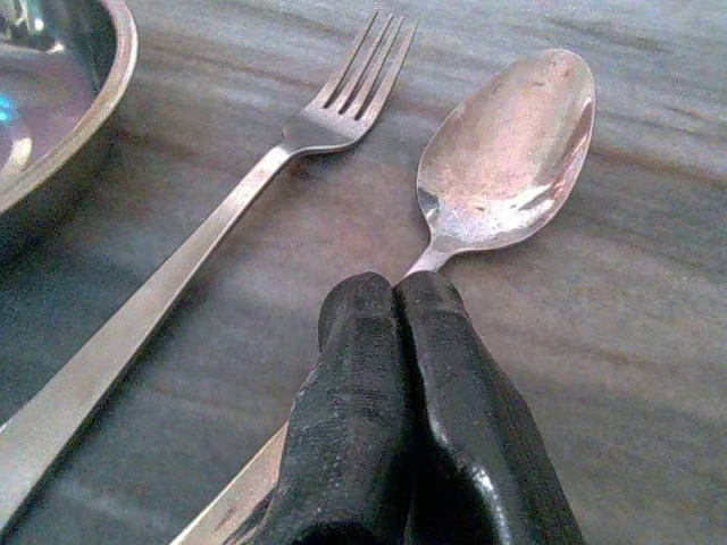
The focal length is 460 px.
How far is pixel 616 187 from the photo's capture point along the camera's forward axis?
128 mm

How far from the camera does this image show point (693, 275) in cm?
11.3

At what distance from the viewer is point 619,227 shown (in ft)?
0.395

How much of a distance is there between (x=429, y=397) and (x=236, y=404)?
47mm

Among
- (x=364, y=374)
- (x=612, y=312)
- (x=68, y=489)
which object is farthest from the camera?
(x=612, y=312)

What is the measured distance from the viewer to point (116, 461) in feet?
0.281

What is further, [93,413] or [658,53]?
[658,53]

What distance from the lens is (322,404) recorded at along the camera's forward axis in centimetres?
6.0

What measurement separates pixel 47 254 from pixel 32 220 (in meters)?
0.011

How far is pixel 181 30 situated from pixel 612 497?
184mm

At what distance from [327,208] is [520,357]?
60 mm

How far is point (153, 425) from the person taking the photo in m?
0.089

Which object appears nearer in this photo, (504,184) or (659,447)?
(659,447)

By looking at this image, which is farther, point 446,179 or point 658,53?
point 658,53

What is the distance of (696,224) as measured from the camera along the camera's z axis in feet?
0.400

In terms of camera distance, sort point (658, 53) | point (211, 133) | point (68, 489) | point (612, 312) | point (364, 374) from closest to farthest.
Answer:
point (364, 374), point (68, 489), point (612, 312), point (211, 133), point (658, 53)

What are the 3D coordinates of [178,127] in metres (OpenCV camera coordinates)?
(-0.053, -0.041, 0.134)

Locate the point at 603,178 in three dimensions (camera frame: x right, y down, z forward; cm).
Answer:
(7.0, -2.5, 13.0)

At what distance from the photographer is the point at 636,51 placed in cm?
16.5

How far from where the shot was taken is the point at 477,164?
0.398 ft

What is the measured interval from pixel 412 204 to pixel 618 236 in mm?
55

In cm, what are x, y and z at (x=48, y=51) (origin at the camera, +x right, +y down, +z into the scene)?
(-8.9, -6.1, 13.0)
